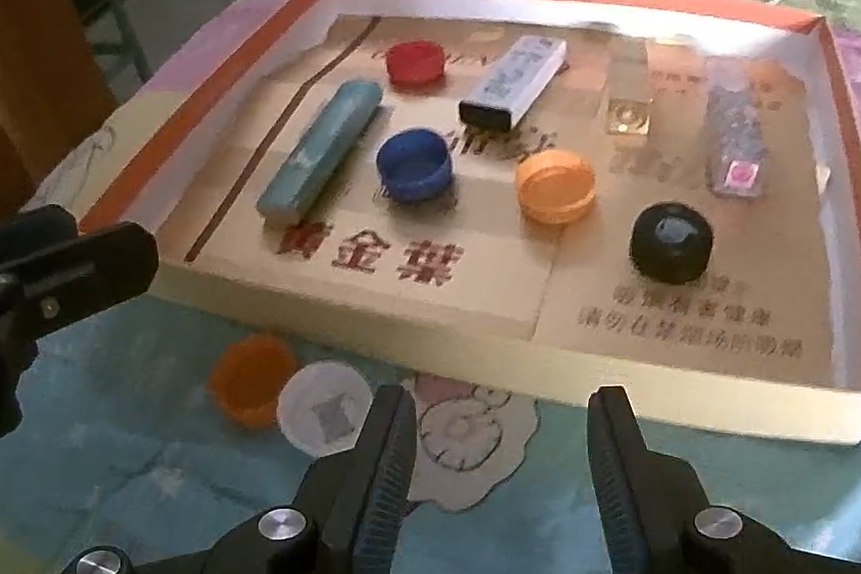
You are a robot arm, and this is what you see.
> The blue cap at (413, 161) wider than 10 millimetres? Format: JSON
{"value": true}
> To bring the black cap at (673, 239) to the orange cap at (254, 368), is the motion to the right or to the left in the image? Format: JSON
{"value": "left"}
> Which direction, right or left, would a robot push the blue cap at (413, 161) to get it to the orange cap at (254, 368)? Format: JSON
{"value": "left"}
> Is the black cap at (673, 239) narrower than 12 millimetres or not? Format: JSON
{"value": false}
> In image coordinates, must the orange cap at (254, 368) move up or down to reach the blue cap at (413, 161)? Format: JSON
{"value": "up"}
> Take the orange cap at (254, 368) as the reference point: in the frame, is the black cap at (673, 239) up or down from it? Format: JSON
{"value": "up"}
